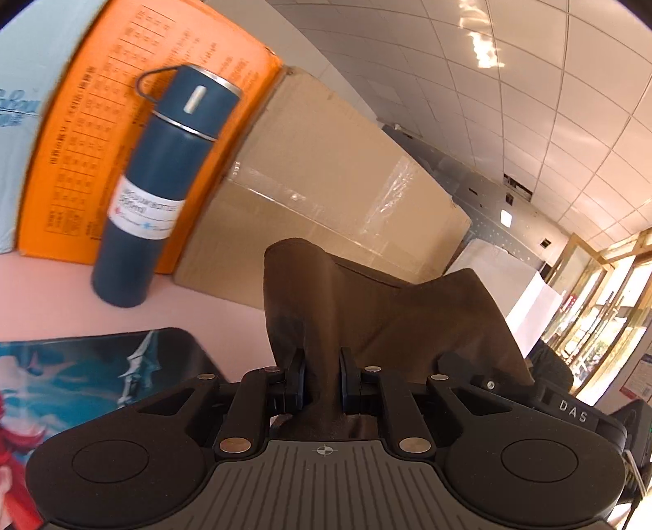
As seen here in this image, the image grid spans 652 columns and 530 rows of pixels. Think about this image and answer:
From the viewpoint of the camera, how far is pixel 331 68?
4.130 m

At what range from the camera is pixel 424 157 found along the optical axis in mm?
5283

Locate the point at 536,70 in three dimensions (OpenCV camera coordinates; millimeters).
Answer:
(1631, -1557, 1609)

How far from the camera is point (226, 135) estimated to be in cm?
29.4

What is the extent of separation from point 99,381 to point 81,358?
2.4 centimetres

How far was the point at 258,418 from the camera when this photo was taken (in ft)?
0.222

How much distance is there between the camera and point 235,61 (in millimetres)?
257

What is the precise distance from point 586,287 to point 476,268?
13.285 feet

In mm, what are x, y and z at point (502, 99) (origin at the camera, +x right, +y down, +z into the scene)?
(1747, -1676, 2367)

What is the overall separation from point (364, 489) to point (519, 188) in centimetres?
514.7

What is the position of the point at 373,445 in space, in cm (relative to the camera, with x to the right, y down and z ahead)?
(1.0, 3.9, 5.8)

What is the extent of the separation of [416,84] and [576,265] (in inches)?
130.82

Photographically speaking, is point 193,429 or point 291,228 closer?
point 193,429

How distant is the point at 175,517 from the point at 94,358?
0.675 ft

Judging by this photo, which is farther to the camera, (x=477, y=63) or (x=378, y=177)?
(x=477, y=63)

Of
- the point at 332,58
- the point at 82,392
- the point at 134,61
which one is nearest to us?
the point at 82,392

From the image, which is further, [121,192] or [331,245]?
[331,245]

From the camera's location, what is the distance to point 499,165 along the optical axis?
382.1 centimetres

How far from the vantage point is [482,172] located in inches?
179.46

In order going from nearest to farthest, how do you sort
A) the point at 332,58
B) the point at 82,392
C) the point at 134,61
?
1. the point at 82,392
2. the point at 134,61
3. the point at 332,58

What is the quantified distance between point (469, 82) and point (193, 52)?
3268 millimetres

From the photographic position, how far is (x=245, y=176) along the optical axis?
316mm

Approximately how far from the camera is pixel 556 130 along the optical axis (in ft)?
6.839
